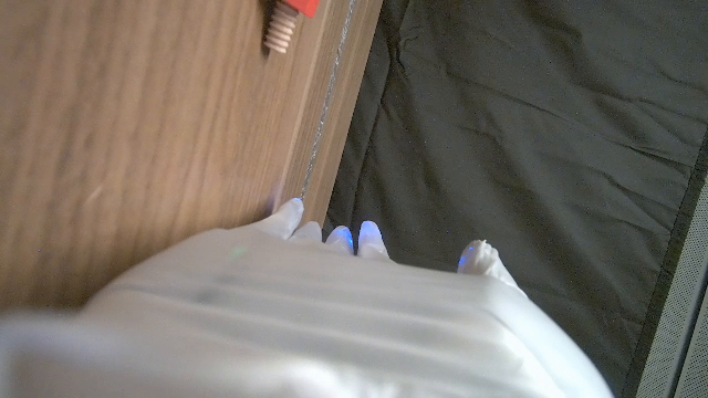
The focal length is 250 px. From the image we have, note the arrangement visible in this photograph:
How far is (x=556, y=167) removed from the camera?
0.565 m

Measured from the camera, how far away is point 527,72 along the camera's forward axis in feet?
1.821

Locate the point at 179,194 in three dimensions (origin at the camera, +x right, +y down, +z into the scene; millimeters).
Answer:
(-73, -5, 100)

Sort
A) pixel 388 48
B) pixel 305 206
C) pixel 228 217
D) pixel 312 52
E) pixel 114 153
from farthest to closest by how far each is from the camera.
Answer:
pixel 388 48 → pixel 305 206 → pixel 312 52 → pixel 228 217 → pixel 114 153

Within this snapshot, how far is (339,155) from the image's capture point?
49.3 cm

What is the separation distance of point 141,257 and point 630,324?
91.3 centimetres

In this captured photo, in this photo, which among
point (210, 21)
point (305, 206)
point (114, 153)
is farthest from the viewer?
point (305, 206)

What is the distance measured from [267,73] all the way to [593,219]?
744 millimetres

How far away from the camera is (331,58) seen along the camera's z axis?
0.260 m

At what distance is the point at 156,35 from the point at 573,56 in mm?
778

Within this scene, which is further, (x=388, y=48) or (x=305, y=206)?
(x=388, y=48)

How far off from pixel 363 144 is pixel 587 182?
52.6 cm

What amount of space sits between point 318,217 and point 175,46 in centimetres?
37.1

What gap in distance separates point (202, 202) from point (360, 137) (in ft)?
1.511

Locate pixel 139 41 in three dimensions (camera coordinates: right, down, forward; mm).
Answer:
(-61, -43, 69)

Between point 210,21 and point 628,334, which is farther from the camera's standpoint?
point 628,334

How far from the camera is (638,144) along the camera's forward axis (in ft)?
1.863

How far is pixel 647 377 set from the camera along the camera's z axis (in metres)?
0.578

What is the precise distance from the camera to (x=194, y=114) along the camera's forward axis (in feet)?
0.314

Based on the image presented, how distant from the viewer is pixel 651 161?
570 millimetres

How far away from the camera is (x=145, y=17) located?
0.068 m

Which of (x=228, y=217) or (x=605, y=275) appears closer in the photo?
(x=228, y=217)

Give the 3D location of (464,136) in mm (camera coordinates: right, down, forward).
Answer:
(236, -148, 555)
